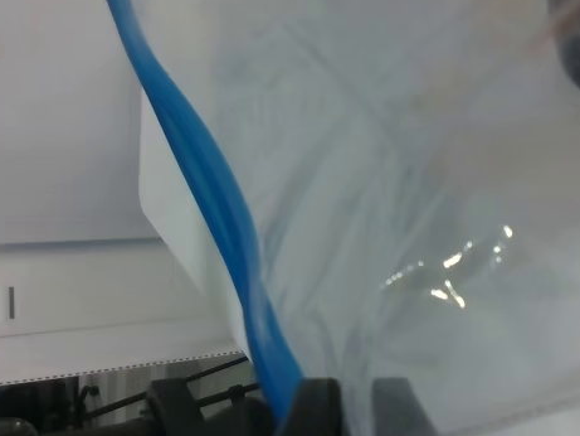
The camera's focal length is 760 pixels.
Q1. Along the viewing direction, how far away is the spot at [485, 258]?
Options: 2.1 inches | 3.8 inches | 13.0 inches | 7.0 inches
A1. 13.0 inches

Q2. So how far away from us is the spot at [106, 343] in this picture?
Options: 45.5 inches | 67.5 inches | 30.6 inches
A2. 67.5 inches

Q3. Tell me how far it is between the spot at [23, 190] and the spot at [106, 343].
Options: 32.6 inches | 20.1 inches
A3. 32.6 inches

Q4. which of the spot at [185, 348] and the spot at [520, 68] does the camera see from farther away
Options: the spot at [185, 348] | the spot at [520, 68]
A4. the spot at [185, 348]

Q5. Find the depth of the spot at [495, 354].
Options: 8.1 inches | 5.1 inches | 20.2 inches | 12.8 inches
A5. 12.8 inches

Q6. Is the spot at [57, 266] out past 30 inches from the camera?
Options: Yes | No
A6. Yes

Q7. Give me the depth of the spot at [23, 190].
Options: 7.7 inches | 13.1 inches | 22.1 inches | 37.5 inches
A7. 37.5 inches

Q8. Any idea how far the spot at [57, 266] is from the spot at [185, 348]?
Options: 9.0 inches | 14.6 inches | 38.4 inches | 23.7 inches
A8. 14.6 inches

